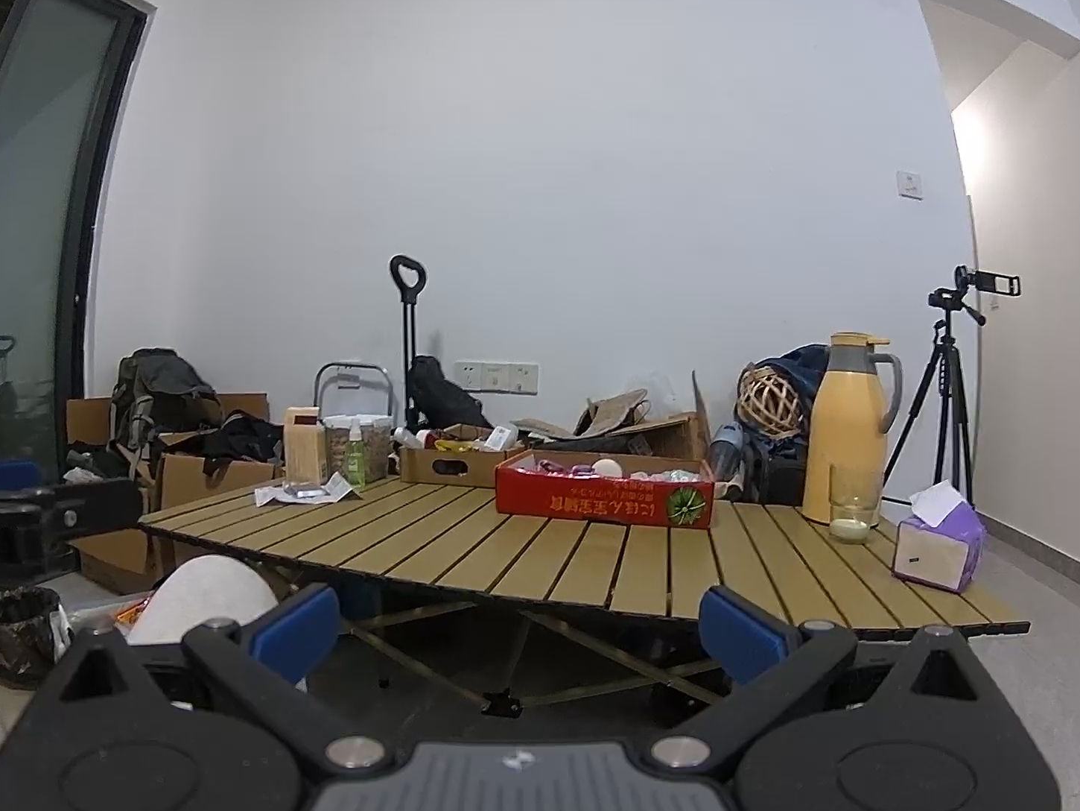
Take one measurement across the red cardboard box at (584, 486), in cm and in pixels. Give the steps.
True span ≈ 33.2 cm
Edges: (495, 481), (714, 495)
Span in the image = √((714 - 495)² + (495 - 481)²) = 219 px
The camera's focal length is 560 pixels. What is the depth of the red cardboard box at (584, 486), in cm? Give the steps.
Depth = focal length × true span / span in the image = 560 × 33.2 / 219 = 84.9 cm
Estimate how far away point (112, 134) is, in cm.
145.9
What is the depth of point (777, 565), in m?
0.625
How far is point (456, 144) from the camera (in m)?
1.591
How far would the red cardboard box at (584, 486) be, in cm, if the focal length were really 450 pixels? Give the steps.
Depth = focal length × true span / span in the image = 450 × 33.2 / 219 = 68.2 cm
